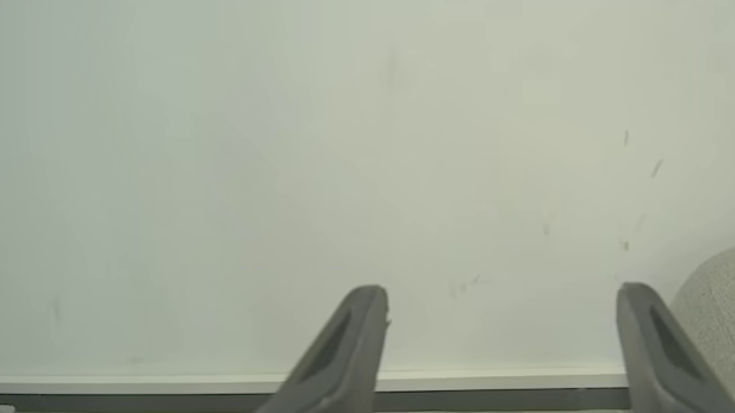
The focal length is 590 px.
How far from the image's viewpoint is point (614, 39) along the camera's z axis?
0.536 meters

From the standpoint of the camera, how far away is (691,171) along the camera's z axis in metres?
0.553

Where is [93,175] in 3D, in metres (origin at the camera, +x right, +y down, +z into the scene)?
(-0.310, -0.032, 0.784)

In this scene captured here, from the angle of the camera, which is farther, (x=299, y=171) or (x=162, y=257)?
(x=162, y=257)

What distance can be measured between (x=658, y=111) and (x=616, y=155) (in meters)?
0.060

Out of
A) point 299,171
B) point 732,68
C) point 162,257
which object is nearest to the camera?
point 732,68

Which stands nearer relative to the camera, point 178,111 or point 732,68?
point 732,68

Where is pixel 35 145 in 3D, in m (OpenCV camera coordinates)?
(-0.373, -0.065, 0.791)

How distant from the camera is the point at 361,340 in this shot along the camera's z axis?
98mm

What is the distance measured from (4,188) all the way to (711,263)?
82.1 cm

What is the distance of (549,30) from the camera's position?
0.553 metres

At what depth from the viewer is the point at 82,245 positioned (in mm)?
835

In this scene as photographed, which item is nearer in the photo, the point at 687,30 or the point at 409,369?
the point at 687,30

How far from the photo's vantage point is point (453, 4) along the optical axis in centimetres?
57.6

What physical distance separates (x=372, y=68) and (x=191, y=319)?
431 millimetres

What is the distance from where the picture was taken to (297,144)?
0.685 m

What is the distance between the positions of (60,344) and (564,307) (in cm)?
71.4

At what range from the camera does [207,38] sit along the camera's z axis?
2.197 ft

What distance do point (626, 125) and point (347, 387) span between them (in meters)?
0.550

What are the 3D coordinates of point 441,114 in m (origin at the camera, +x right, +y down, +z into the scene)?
(0.077, -0.095, 0.619)

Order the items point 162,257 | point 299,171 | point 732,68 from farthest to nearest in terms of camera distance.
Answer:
1. point 162,257
2. point 299,171
3. point 732,68

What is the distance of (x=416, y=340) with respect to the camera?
0.744 m

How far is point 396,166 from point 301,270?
191 millimetres
